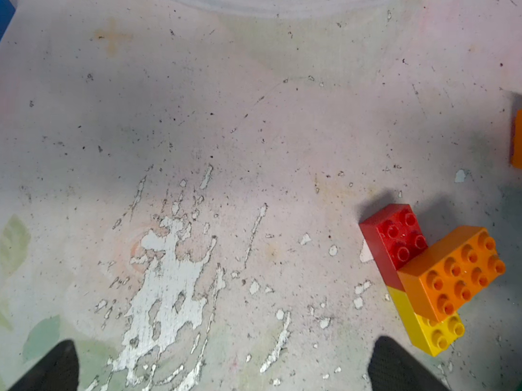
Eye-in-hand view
Query: Looking at this photo, which direction (right or left) should the gripper shift to avoid the yellow brick located at (433, 336)?
Result: left
Query: Does forward motion of 4.6 cm put the gripper's fingertips on the near side of the point level with the yellow brick located at (433, 336)?
Result: yep
